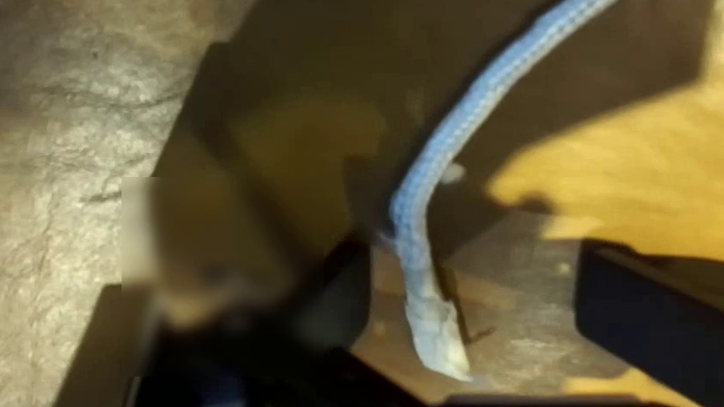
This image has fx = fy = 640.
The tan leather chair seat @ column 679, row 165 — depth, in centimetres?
14.1 centimetres

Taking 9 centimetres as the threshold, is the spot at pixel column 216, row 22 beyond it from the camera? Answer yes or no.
yes

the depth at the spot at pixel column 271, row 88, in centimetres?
13.0 centimetres

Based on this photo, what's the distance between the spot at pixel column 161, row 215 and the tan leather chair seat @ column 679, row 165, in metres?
0.113 metres

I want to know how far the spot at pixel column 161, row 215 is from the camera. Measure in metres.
0.133 metres

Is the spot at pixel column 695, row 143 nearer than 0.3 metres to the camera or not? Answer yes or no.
yes

